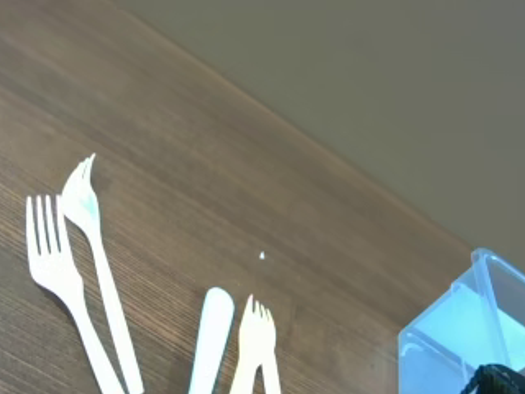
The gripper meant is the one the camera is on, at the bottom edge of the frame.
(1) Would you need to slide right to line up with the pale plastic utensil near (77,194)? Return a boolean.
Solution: false
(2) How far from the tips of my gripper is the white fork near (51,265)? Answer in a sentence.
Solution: It's 22.7cm.
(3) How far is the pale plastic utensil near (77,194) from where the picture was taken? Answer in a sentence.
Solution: I'd estimate 34.8cm.
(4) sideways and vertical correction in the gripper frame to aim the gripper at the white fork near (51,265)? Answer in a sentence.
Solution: It's 9.6cm left and 9.2cm down.
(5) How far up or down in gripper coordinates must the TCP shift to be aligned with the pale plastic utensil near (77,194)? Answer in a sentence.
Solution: The gripper should go 7.7cm down.
